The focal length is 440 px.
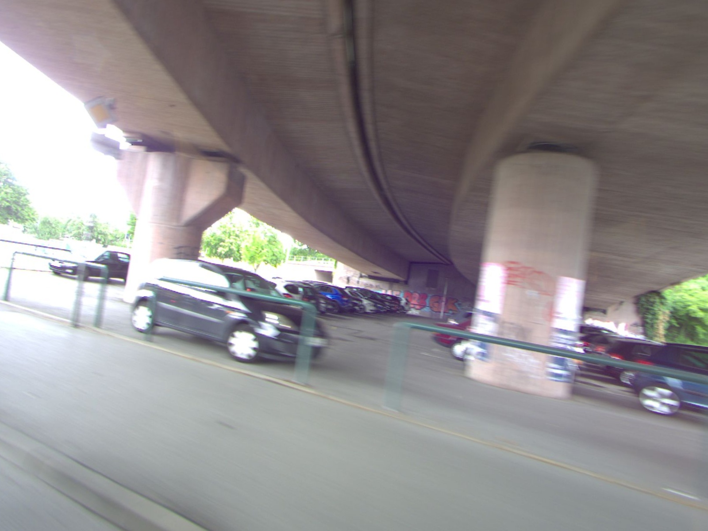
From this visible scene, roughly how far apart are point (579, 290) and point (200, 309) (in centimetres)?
732

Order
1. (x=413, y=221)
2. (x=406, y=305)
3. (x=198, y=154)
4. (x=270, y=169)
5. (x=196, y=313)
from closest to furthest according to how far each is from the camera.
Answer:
1. (x=196, y=313)
2. (x=198, y=154)
3. (x=270, y=169)
4. (x=413, y=221)
5. (x=406, y=305)

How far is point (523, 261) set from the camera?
873cm

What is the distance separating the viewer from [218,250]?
66867mm

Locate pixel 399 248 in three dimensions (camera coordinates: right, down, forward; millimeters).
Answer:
(4123, -1444, 39696)

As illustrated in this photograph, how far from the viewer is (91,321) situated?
26.8 ft

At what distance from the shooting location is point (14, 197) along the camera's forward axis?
4009 centimetres

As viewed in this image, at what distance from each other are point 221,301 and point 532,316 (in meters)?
5.87

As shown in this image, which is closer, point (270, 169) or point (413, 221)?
point (270, 169)

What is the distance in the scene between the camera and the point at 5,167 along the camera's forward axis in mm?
40071

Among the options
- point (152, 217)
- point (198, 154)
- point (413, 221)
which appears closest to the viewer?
point (152, 217)

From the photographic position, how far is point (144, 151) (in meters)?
13.6

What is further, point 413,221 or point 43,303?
point 413,221

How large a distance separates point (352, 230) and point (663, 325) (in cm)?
2986

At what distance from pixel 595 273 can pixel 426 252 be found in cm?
1896

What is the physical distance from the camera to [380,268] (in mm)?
39223

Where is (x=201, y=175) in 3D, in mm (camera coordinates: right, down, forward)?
(-4604, -2606, 13153)

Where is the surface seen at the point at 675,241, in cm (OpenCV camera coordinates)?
(1039, -73, 1431)

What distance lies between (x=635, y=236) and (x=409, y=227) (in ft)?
57.6

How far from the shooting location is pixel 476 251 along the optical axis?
2285 centimetres

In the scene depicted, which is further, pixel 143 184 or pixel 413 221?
pixel 413 221

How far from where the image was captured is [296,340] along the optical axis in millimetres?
6502

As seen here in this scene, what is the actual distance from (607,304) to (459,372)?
30.0 meters
